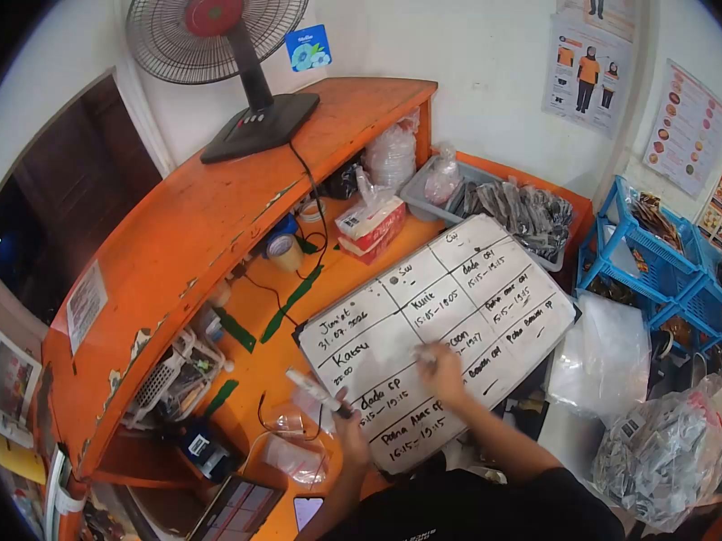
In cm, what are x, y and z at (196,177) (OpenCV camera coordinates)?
(-37.3, -21.2, 52.2)

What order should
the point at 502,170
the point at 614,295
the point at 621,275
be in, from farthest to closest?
the point at 502,170 → the point at 614,295 → the point at 621,275

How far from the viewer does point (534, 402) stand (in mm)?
871

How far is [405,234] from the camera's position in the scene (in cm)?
84.0

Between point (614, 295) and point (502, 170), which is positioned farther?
point (502, 170)

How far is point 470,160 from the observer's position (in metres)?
0.829

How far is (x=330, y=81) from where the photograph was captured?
81.6 centimetres

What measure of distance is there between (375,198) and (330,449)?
0.635m

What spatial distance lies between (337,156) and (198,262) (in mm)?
308

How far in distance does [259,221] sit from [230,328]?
504 mm

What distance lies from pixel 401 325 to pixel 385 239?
298 millimetres

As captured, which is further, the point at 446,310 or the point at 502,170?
the point at 502,170

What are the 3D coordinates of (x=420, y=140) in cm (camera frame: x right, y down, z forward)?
(18.8, -42.6, 82.3)

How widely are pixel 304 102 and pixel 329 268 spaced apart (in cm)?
47.5

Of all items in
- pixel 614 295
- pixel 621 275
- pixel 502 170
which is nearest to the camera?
pixel 621 275

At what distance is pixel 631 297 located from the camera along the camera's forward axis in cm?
55.1

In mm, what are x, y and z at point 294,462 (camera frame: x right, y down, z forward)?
(-155, 421, 493)

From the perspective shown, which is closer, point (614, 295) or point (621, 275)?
point (621, 275)

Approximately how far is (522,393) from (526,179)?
0.813 m

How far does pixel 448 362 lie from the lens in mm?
421

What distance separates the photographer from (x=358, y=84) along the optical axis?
28.82 inches

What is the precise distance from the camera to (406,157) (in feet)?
2.615

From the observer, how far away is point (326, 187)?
3.289ft
